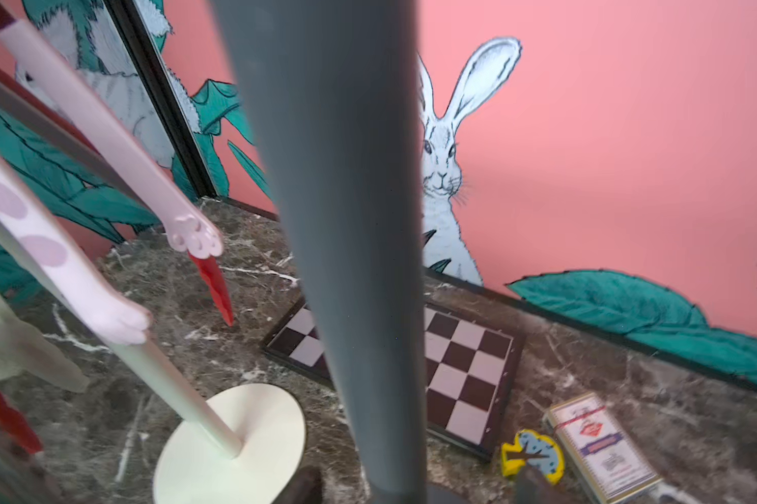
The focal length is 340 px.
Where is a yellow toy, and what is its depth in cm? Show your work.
Position in the image: (536, 451)
Opposite edges: (501, 450), (564, 460)
Apparent size = sqrt((564 - 501)^2 + (460 - 450)^2) = 64 px
Physical size: about 5.8 cm
Depth = focal length * physical size / apparent size = 340 * 5.8 / 64 = 30.8 cm
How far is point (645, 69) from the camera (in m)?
0.306
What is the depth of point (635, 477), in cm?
30.3
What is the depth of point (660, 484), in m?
0.315
